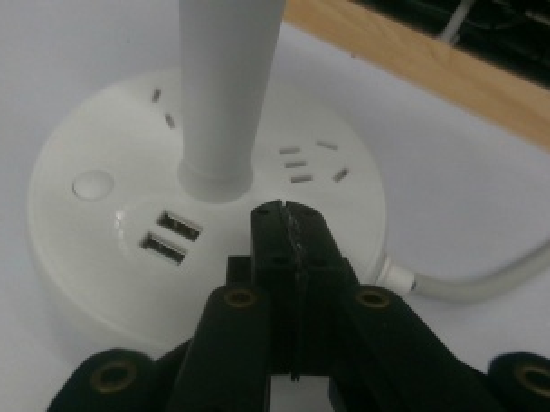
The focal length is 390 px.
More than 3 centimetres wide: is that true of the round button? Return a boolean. false
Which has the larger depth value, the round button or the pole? round button
